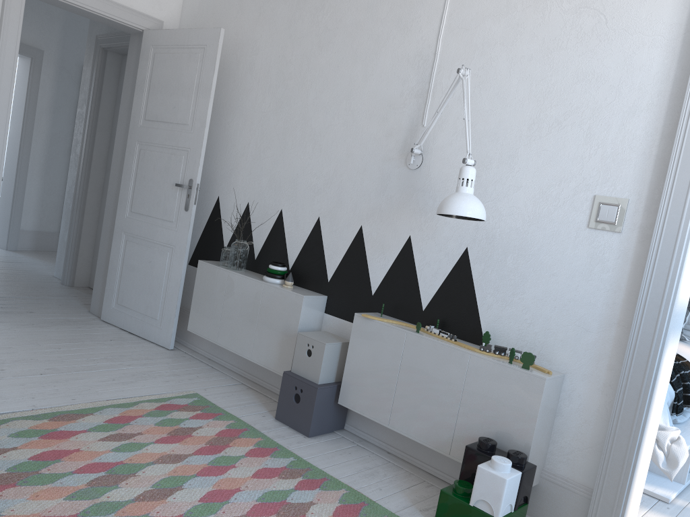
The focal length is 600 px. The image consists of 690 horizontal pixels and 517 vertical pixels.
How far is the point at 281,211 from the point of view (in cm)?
351

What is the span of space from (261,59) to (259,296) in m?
1.50

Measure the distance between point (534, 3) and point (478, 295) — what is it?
127 cm

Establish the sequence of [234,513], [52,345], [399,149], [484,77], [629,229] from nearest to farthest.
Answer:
[234,513] < [629,229] < [484,77] < [399,149] < [52,345]

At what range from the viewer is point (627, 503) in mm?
2170

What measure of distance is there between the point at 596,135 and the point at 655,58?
1.08ft

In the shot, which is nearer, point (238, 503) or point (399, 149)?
point (238, 503)

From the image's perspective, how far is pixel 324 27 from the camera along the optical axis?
132 inches

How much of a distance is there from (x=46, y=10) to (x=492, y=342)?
615cm

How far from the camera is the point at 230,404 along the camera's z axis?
10.2 ft

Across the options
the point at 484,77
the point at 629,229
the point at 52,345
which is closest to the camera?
the point at 629,229

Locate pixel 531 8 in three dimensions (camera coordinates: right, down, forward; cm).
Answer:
(79, -108, 253)

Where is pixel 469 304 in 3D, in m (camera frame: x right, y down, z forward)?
(0.56, 0.18, 2.65)

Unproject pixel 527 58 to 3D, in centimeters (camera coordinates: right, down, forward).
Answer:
(77, -87, 254)

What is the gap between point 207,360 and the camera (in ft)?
12.4

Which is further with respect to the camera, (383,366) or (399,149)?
(399,149)

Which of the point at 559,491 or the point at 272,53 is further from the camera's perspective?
the point at 272,53

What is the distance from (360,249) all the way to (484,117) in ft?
2.96

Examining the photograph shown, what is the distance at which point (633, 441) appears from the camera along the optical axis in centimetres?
214

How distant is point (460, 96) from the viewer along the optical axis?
9.00ft

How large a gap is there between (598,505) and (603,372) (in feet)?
1.59

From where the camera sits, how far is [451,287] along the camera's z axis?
2.72 m

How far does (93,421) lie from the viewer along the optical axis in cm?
258
